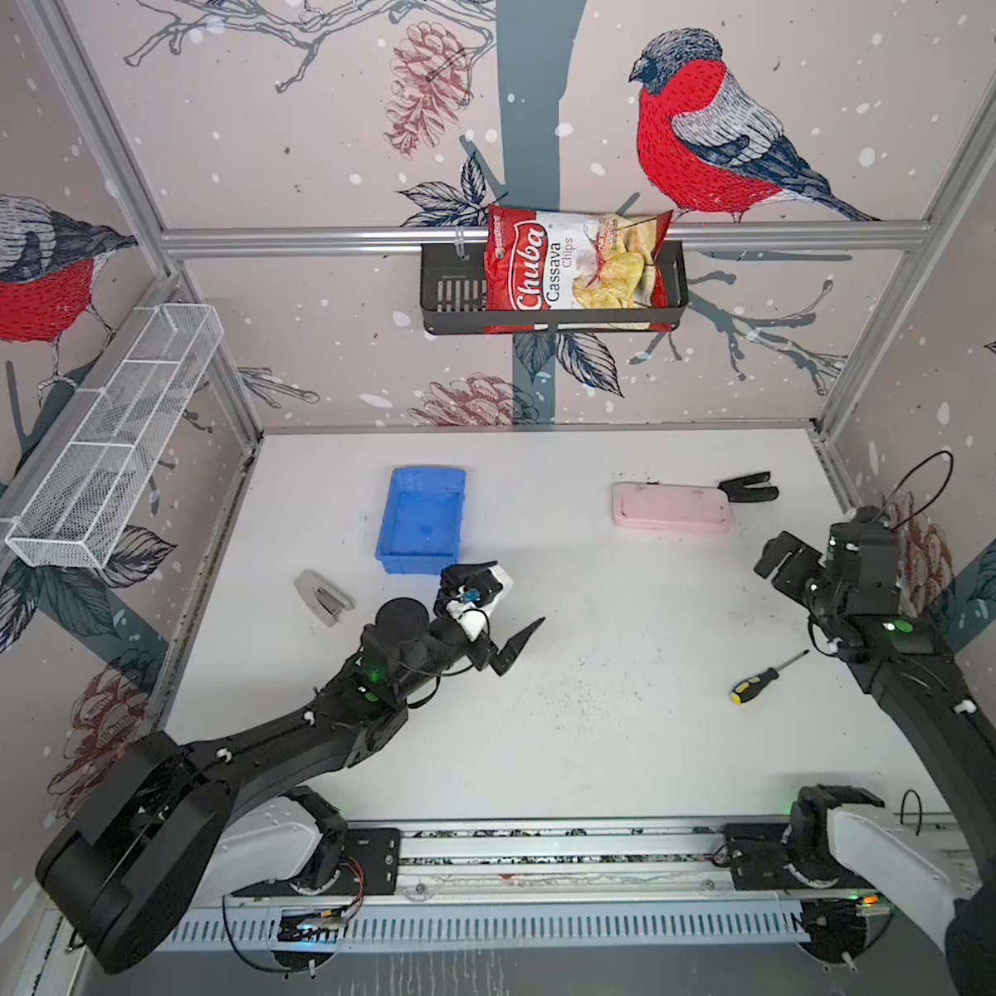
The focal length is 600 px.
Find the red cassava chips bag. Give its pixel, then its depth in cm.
(540, 258), 88.5 cm
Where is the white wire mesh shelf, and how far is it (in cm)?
(120, 422), 81.4 cm
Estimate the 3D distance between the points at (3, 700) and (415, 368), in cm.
78.1
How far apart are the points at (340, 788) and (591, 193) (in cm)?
93.7
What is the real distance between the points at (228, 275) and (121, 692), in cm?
66.9
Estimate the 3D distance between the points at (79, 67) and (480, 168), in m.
0.520
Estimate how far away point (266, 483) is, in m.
1.161
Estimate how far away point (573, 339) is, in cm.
113.2
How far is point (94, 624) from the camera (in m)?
0.819
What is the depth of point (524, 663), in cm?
91.5
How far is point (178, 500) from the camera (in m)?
1.030
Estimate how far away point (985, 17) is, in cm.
75.7
